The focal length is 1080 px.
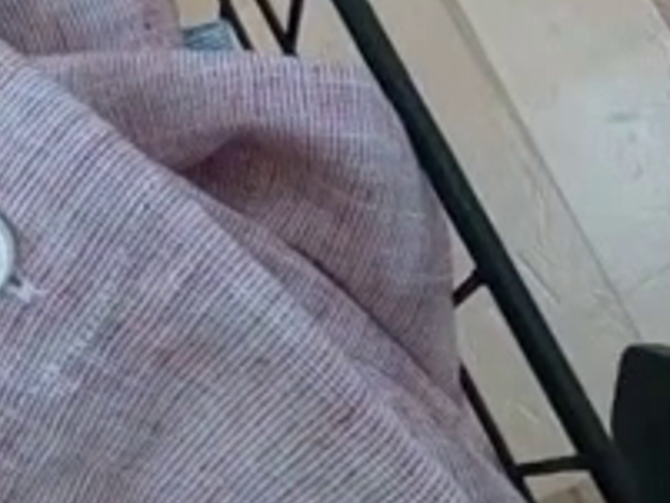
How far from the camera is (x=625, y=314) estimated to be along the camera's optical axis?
286 millimetres

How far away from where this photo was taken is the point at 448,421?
16.8 cm

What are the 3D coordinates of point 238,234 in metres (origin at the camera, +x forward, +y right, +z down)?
(0.148, -0.014, -0.002)

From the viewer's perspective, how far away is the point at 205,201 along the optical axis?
14.4cm

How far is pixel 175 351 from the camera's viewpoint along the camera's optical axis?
13.7 centimetres

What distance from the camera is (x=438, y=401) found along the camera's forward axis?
0.172 meters

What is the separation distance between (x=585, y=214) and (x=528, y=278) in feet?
0.072

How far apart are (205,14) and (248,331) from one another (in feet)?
0.620

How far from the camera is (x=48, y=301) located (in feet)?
0.447

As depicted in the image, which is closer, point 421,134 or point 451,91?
point 421,134

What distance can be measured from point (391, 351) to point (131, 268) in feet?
0.162

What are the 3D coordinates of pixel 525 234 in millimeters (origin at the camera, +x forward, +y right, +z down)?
(291, 48, -5)

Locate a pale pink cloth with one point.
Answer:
(95,364)

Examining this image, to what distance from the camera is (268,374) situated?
136 mm

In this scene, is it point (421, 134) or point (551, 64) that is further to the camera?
point (551, 64)

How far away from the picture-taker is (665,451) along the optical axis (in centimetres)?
11.1

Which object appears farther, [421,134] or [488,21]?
[488,21]
